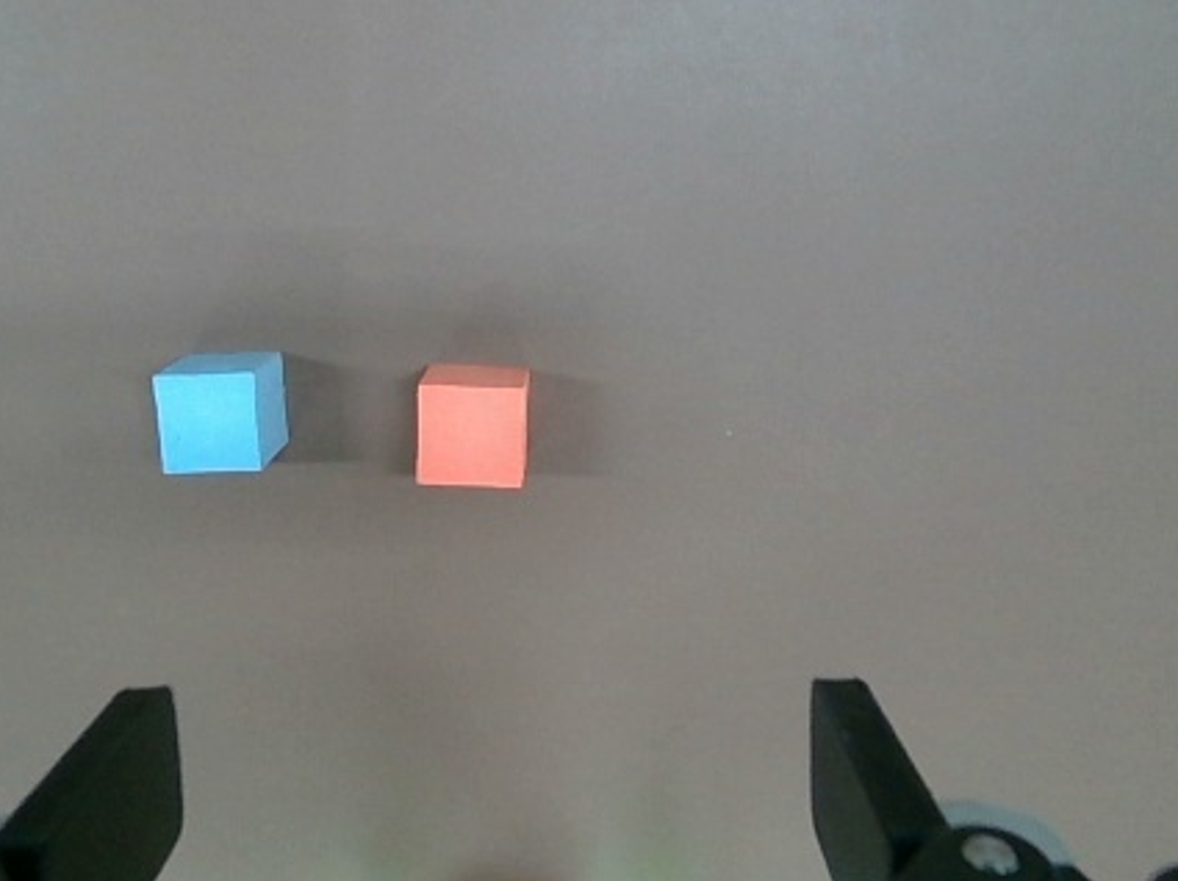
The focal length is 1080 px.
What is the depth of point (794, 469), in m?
0.683
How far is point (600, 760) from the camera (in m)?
0.717
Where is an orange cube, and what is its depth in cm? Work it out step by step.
Pixel: (469, 405)
Endpoints: (421, 423), (526, 427)
Span in the image = sqrt((526 - 421)^2 + (427 - 423)^2) = 105 px
Real span ≈ 6.1 cm
Distance from the camera = focal length * real span / span in the image = 1080 * 6.1 / 105 = 62.7 cm
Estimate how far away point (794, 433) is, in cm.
67.9
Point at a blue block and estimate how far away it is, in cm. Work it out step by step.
Pixel: (217, 403)
Endpoints: (158, 417), (282, 409)
Span in the image = sqrt((282 - 158)^2 + (417 - 409)^2) = 124 px
Real span ≈ 7.1 cm
Distance from the camera = focal length * real span / span in the image = 1080 * 7.1 / 124 = 61.8 cm
